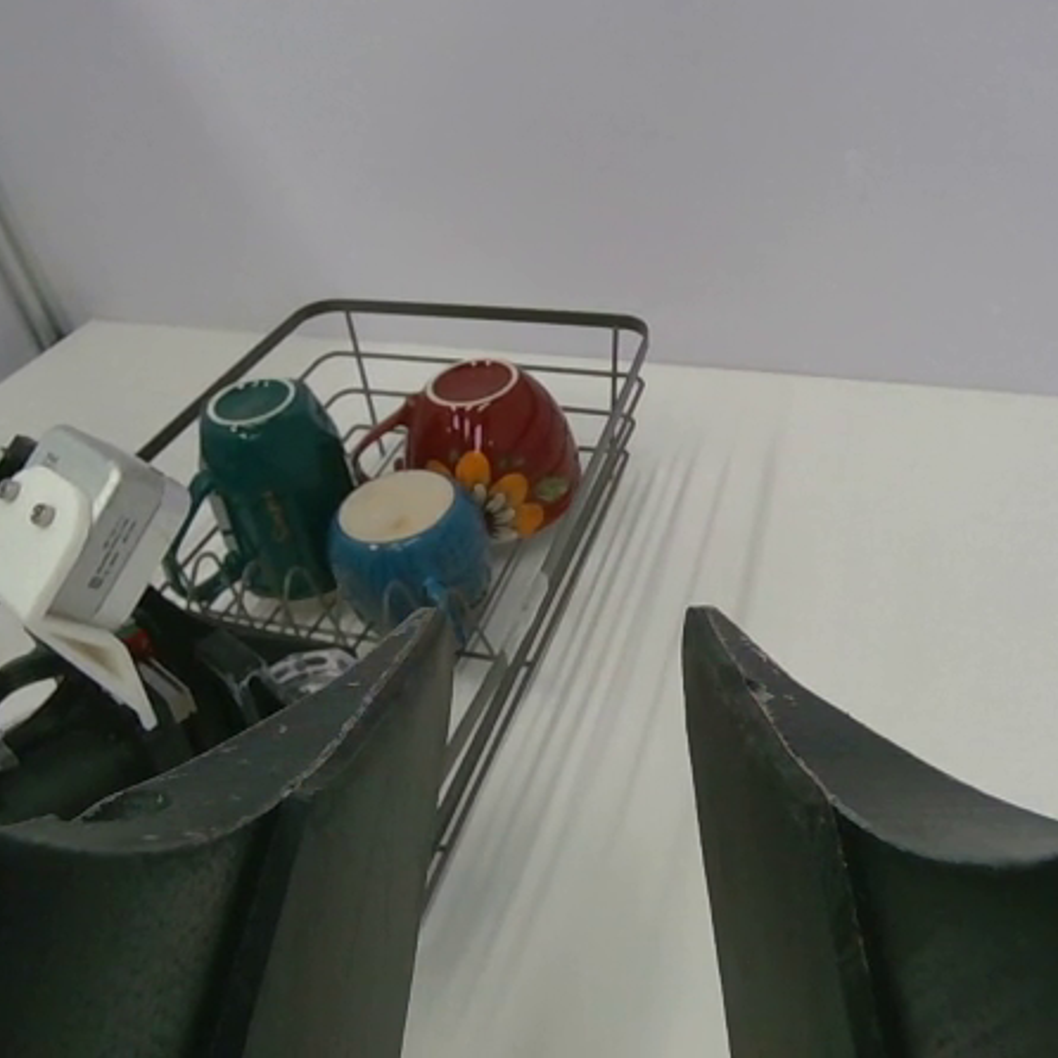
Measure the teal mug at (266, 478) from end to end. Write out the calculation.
Actual size ≈ 12.1 cm
Edges: (246, 585), (285, 380)
Size in the image = √((285 - 246)² + (585 - 380)²) = 209 px
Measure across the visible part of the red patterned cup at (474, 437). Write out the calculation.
Actual size ≈ 11.5 cm
Edges: (403, 405), (578, 484)
Size in the image = √((578 - 403)² + (484 - 405)²) = 192 px
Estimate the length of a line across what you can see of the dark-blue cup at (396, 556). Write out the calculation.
Actual size ≈ 8.1 cm
Edges: (330, 556), (487, 556)
Size in the image = 487 - 330 = 157 px
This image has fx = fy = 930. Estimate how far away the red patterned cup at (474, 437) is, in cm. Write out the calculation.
Depth = focal length · actual size / size in the image = 930 · 11.5 / 192 = 55.7 cm
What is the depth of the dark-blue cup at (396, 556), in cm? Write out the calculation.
Depth = focal length · actual size / size in the image = 930 · 8.1 / 157 = 48.0 cm
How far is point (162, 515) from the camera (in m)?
0.245
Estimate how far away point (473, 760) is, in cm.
46.2
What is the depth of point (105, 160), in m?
0.790
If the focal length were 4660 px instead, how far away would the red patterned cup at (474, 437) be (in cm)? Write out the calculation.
Depth = focal length · actual size / size in the image = 4660 · 11.5 / 192 = 279.1 cm
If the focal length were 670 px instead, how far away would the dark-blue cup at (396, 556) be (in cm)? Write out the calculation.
Depth = focal length · actual size / size in the image = 670 · 8.1 / 157 = 34.6 cm
